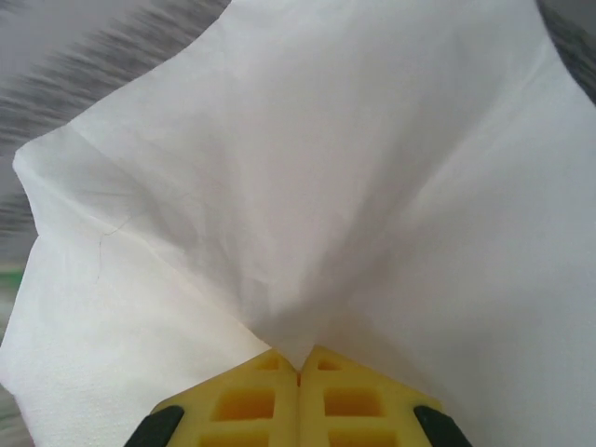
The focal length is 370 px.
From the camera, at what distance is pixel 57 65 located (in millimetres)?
460

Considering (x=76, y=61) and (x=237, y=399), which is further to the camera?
(x=76, y=61)

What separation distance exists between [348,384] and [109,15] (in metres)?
0.514

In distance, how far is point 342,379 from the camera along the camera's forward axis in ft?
0.239

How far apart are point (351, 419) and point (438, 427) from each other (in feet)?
0.044

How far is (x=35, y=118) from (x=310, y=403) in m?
0.603

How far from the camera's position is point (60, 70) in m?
0.465

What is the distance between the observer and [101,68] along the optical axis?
1.558 ft

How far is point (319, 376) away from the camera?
0.240 ft

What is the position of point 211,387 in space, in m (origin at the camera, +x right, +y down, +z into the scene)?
(-0.017, 0.031, 0.070)

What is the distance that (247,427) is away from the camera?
0.192ft

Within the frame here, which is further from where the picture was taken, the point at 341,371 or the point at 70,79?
the point at 70,79

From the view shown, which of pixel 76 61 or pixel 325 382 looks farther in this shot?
pixel 76 61

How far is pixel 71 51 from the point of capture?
45.1 cm

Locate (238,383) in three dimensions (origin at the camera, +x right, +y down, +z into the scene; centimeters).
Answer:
(-1.2, 3.1, 7.2)

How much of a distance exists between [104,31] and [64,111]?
135 mm

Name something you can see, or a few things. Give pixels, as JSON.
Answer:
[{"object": "white napkin", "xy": [307, 186]}]

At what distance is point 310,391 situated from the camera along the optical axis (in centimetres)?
6.8
